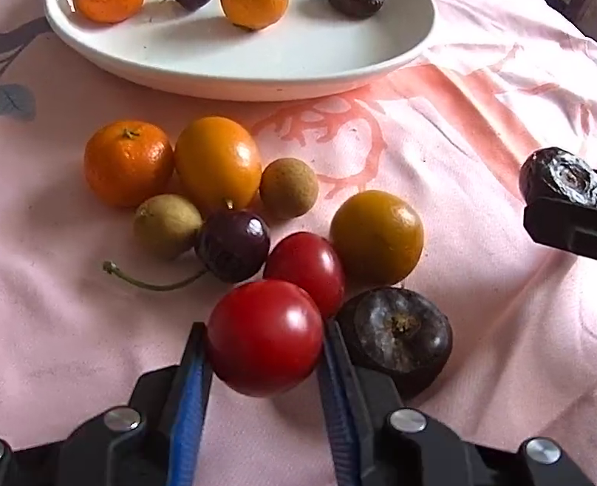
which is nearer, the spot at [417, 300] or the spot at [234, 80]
The spot at [417, 300]
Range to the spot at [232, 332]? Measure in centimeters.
About 10.1 centimetres
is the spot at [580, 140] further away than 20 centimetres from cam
Yes
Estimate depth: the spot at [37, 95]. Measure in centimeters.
About 20.8 centimetres
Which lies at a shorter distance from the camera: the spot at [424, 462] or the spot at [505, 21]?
The spot at [424, 462]
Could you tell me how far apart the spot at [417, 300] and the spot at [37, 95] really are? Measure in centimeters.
About 21.5 centimetres
